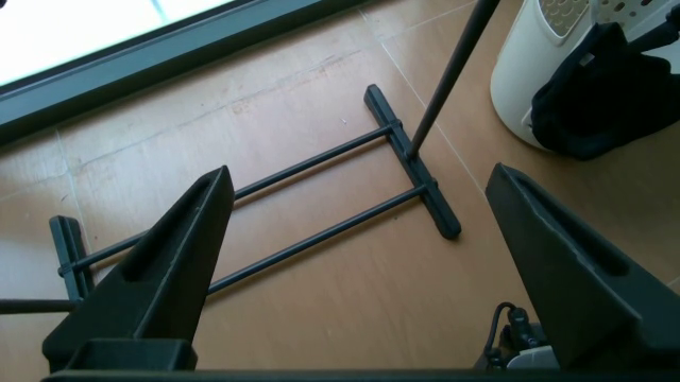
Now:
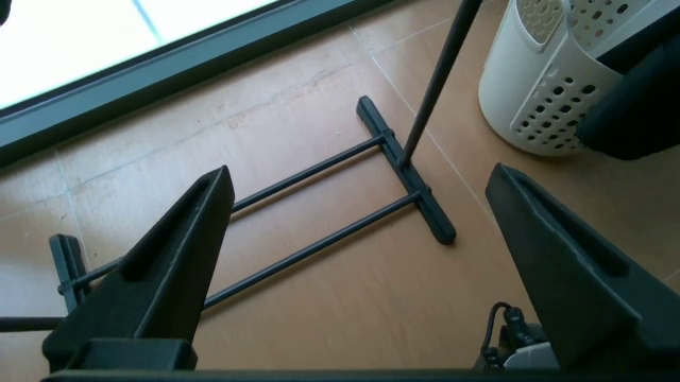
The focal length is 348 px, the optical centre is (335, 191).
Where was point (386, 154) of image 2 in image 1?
[392, 145]
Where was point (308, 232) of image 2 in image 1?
[311, 222]
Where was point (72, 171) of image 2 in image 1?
[73, 152]
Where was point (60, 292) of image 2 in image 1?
[60, 274]
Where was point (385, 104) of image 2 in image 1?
[393, 93]
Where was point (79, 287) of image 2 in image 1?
[79, 269]
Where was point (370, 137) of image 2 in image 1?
[377, 127]
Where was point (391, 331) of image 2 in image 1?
[391, 324]
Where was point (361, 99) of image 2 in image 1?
[369, 87]
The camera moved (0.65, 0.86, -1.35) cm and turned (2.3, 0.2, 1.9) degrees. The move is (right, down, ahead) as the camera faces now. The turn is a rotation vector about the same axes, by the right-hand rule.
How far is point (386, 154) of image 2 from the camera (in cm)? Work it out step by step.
Match in image 1: (392, 145)
Lens distortion: small
Corrected for the turn = (392, 145) rotated by (-2.3, -0.2, -1.9) degrees = (389, 157)
Disparity in x = 389 − 386 = 3 px, too small to triangulate
Depth ≈ 84.5 cm
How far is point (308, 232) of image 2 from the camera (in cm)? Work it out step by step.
Match in image 1: (311, 222)
Lens distortion: small
Corrected for the turn = (311, 222) rotated by (-2.3, -0.2, -1.9) degrees = (311, 237)
Disparity in y = 237 − 232 = 5 px, too small to triangulate
Depth ≈ 78.9 cm
